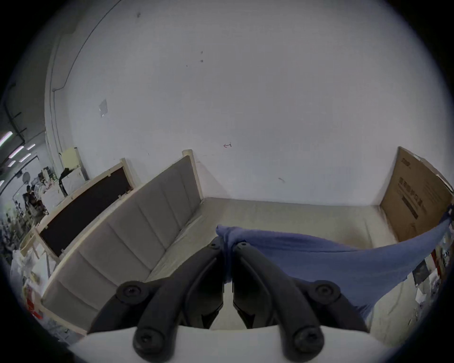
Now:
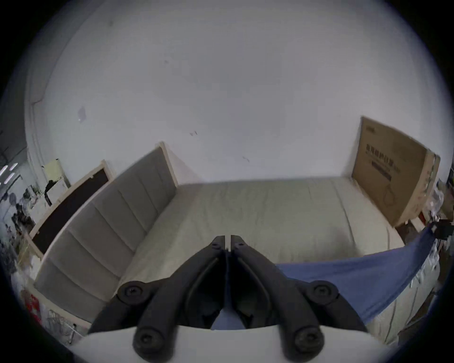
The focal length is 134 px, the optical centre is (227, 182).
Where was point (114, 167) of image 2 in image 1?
[134, 167]
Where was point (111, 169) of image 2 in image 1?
[131, 169]
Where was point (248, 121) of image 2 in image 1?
[289, 139]
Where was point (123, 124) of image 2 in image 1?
[146, 124]
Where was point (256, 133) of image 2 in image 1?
[295, 153]
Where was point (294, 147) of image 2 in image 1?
[331, 171]
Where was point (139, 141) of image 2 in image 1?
[163, 145]
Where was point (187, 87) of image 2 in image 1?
[223, 91]
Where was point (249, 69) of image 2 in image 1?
[296, 79]
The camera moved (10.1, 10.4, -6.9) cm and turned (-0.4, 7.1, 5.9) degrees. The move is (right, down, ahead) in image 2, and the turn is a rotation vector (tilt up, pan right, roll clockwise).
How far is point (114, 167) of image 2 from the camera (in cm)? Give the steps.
Match in image 1: (134, 167)
Lens distortion: too large to triangulate
Depth by eye ≈ 110.9 cm
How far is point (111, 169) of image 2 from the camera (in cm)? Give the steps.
Match in image 1: (131, 169)
Lens distortion: too large to triangulate
Depth by eye ≈ 112.8 cm
